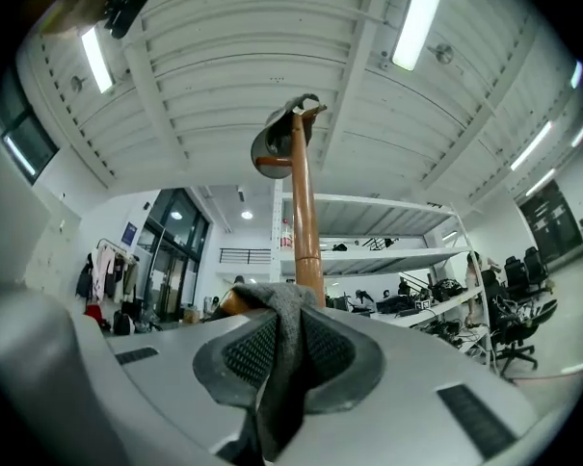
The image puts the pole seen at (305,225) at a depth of eighteen centimetres.
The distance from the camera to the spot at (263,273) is five hundred twenty-three centimetres.
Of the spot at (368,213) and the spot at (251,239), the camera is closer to the spot at (368,213).
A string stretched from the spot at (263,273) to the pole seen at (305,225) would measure five hundred thirty-eight centimetres.
